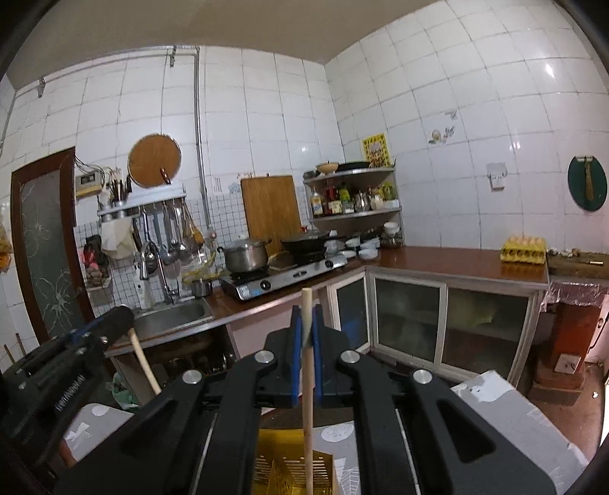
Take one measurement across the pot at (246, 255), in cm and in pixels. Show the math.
Actual size: about 23.7 cm
Opposite edges: (224, 255), (267, 255)
Size in the image = 267 - 224 = 43 px
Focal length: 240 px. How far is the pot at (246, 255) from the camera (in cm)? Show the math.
Depth = focal length * actual size / size in the image = 240 * 23.7 / 43 = 132.3 cm
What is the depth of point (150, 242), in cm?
107.6
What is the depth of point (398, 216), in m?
1.81
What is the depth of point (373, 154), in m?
1.85
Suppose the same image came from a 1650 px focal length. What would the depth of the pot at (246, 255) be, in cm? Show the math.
Depth = focal length * actual size / size in the image = 1650 * 23.7 / 43 = 909.4 cm
